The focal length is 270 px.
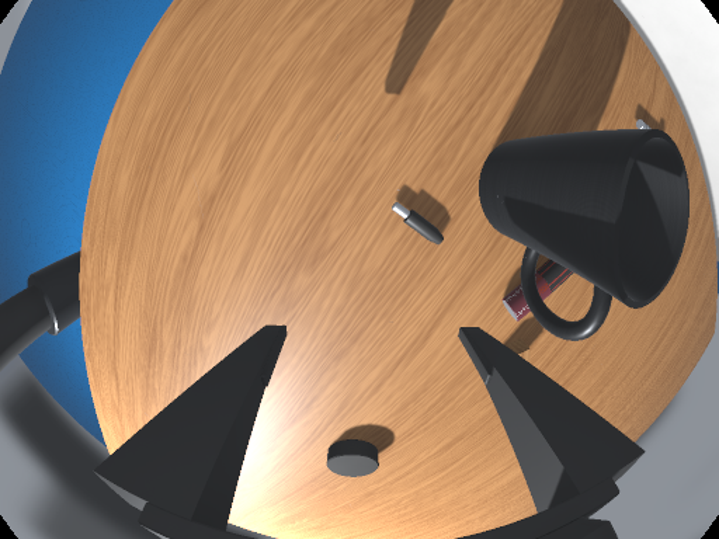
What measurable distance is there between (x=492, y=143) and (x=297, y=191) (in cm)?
12.8

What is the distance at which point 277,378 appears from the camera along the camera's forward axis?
20.9cm

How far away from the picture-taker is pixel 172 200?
157 mm

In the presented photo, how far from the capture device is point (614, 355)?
0.216m

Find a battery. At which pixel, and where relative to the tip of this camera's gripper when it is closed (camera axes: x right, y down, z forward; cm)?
(545, 285), offset (12.4, -1.6, 4.5)

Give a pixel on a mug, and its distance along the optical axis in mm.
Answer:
(584, 212), 68 mm

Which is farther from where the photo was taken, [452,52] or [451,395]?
[451,395]

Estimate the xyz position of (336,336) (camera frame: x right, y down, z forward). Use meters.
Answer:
(-0.017, 0.049, 0.193)

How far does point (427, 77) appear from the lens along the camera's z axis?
5.24 inches

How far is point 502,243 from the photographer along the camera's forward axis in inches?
6.68

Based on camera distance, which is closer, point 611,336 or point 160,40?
point 160,40

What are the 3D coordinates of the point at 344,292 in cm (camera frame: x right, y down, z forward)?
(-1.0, 1.6, 18.1)

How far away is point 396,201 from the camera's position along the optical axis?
0.161m

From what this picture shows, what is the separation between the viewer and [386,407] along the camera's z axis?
0.221 metres

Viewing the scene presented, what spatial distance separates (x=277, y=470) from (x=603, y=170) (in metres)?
0.405

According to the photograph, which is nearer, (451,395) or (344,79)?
(344,79)

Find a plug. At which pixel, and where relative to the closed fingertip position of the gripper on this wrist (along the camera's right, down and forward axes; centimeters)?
[419,223], offset (2.9, -5.4, 4.1)

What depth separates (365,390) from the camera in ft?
0.699

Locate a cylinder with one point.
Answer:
[353, 458]

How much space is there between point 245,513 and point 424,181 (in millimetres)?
643

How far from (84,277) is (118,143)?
0.485ft
